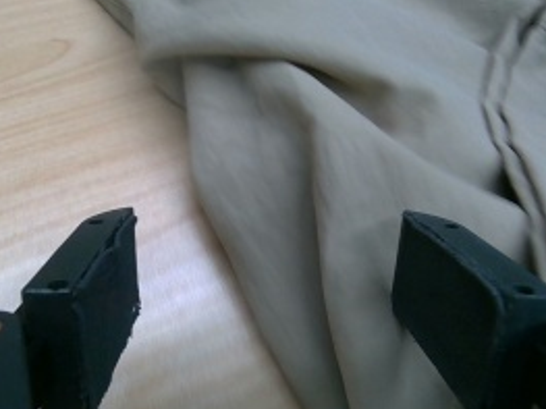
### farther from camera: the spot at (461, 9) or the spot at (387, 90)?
spot at (461, 9)

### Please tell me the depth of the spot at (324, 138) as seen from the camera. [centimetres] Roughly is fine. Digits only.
12

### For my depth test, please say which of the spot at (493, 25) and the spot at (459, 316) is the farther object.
spot at (493, 25)

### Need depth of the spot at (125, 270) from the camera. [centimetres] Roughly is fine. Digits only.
9

